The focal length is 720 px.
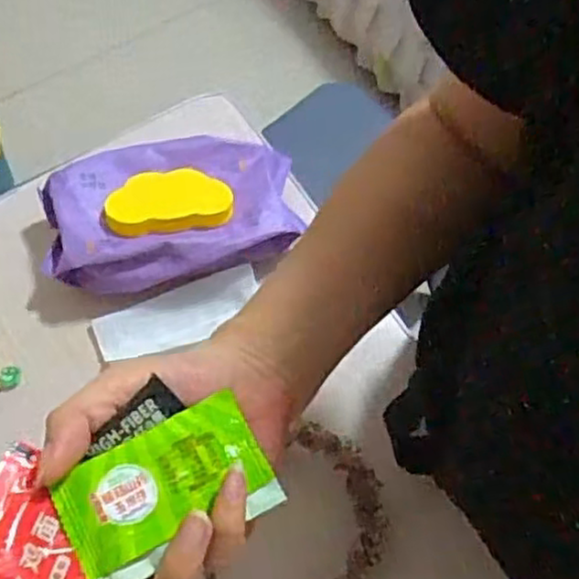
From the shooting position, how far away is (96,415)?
0.298 metres

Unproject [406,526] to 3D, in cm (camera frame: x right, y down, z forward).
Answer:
(9.2, 18.8, 58.3)

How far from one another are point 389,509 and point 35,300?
363 millimetres

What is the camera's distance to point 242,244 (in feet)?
2.079

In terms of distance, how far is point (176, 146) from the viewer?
67.1cm

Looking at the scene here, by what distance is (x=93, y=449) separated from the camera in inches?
11.59

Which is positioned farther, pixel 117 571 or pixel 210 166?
pixel 210 166

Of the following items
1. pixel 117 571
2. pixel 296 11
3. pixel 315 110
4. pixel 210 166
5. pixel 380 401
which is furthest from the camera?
pixel 296 11

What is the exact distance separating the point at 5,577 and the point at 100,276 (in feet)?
1.281

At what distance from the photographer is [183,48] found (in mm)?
1759

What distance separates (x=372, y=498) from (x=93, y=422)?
35.1cm

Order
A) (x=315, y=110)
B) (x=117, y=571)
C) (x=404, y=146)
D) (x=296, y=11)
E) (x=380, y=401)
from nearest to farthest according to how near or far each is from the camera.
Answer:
(x=117, y=571) → (x=404, y=146) → (x=380, y=401) → (x=315, y=110) → (x=296, y=11)

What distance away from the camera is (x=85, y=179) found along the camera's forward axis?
25.36 inches

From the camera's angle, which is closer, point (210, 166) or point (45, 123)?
point (210, 166)

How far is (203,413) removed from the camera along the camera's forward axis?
309mm

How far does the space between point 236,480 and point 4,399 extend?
415 millimetres

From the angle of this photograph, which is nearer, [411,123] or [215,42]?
[411,123]

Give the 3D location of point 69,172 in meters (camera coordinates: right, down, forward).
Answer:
(-0.200, -0.106, 0.641)

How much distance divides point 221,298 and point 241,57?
47.36 inches

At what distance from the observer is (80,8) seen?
1.800m

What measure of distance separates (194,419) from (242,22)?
1615mm

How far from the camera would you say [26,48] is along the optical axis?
7.332 ft

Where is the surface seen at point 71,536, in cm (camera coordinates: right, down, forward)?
(-8.6, 9.7, 28.0)
